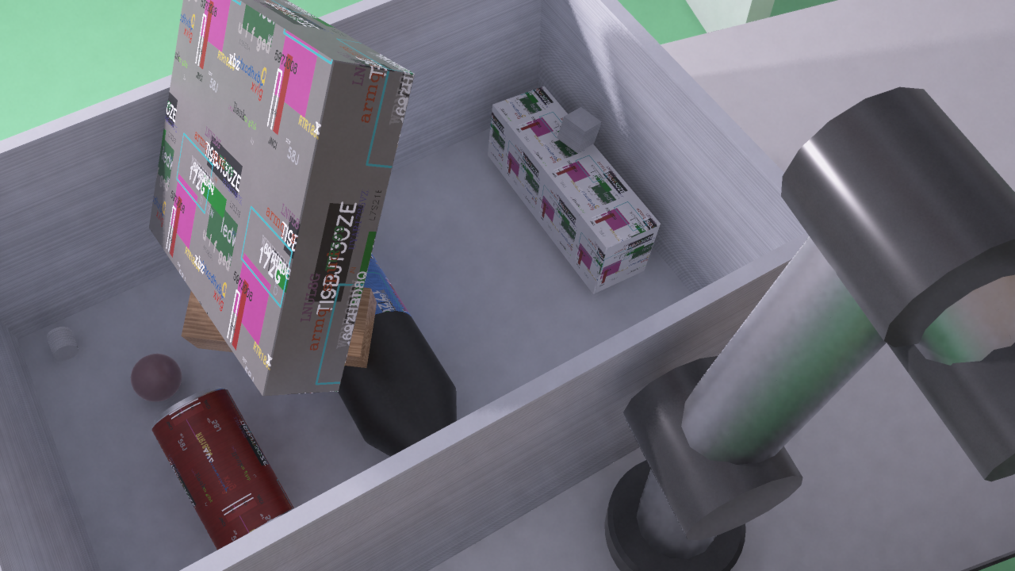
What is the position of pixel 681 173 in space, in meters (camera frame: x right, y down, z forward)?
(0.152, -0.098, 0.820)

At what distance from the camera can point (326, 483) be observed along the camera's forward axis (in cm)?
80.4

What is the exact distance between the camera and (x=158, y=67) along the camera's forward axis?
233.7 centimetres

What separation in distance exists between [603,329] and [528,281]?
8.8 centimetres

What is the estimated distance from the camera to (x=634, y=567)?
735 millimetres

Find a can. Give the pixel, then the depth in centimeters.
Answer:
(220, 465), 72.7 centimeters

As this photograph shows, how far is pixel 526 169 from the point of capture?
0.923m

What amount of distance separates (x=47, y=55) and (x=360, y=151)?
2158 millimetres

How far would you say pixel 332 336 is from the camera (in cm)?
60.0

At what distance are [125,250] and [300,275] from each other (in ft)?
1.241

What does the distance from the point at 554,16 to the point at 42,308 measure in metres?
0.554

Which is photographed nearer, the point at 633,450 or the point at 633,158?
the point at 633,450

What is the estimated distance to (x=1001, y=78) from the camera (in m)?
1.063

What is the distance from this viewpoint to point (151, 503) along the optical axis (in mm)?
795

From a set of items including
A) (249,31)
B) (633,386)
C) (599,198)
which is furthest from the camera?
(599,198)

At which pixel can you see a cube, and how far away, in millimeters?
(579, 129), 883 millimeters

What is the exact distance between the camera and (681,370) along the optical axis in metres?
0.615

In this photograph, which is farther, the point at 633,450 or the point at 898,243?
the point at 633,450

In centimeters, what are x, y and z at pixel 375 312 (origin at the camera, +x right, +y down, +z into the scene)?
(-11.2, 2.3, 79.5)
